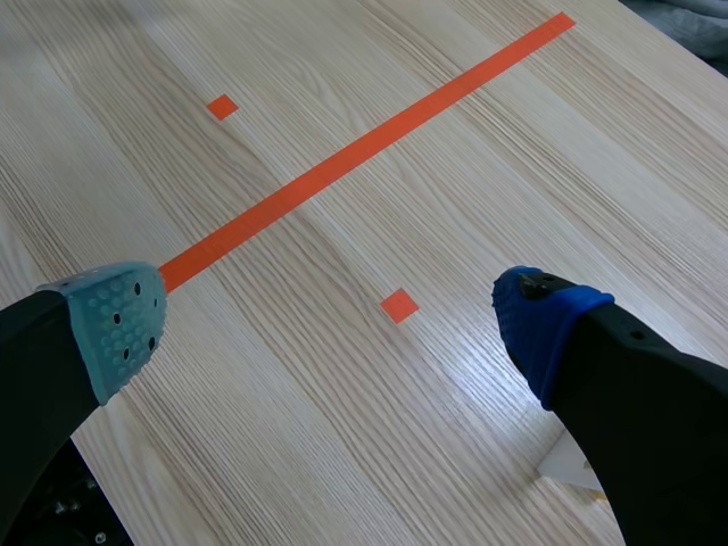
Prompt: How much jaw opening does the small red square require in cm?
Response: 2.0

Prompt: Estimate depth: the small red square. Measure in cm.
Response: 31.0

